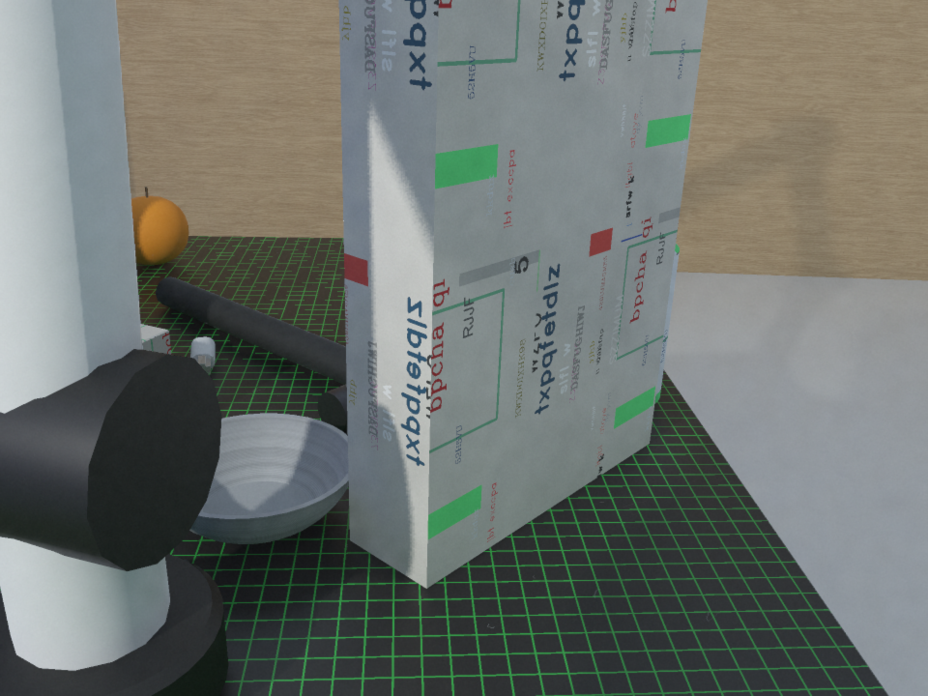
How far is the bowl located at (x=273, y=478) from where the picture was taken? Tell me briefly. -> The depth at the bowl located at (x=273, y=478) is 47.8 cm.
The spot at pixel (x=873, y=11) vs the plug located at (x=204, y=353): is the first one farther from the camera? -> Yes.
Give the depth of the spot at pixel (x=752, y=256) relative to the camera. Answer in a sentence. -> The photo places the spot at pixel (x=752, y=256) at a depth of 315.8 cm.
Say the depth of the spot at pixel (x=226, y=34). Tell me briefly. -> The depth of the spot at pixel (x=226, y=34) is 288.4 cm.
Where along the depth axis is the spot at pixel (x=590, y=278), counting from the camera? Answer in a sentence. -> The z-distance from the camera to the spot at pixel (x=590, y=278) is 43.2 cm.
